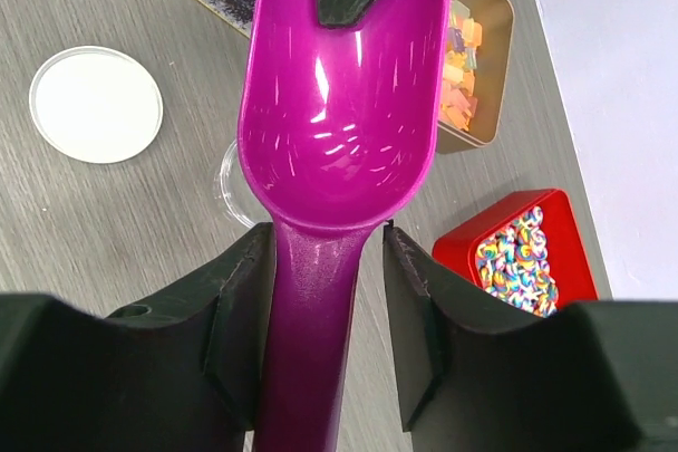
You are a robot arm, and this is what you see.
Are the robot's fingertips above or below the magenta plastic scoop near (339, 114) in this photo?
below
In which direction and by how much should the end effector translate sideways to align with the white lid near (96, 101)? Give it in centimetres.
17.4 to the left
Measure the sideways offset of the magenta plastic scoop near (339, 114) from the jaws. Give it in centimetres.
0.3 to the right
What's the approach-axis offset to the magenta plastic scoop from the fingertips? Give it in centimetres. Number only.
3.0
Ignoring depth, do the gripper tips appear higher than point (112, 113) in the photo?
no
